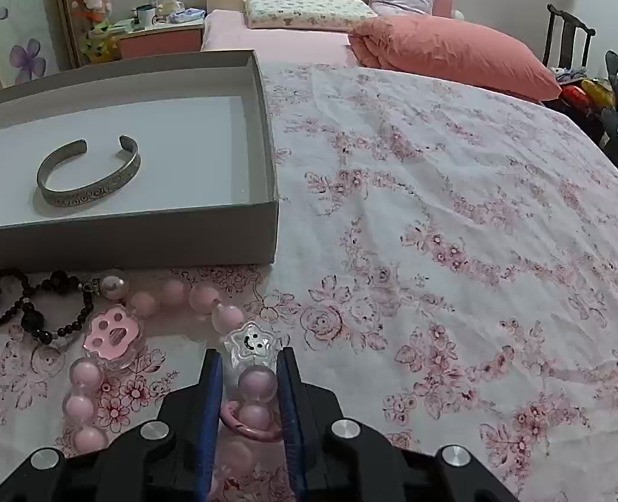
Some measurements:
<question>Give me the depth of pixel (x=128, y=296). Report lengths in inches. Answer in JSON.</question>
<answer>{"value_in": 5.4}</answer>
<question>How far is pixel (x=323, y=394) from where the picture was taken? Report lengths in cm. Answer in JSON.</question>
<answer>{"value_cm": 9.3}</answer>
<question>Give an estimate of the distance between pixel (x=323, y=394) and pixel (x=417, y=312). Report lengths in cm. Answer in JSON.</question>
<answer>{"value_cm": 7.4}</answer>
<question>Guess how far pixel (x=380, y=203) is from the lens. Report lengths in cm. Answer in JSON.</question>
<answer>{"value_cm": 19.7}</answer>
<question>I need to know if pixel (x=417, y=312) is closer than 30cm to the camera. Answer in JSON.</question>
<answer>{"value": true}</answer>
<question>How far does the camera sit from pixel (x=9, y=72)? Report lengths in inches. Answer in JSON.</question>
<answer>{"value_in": 42.4}</answer>
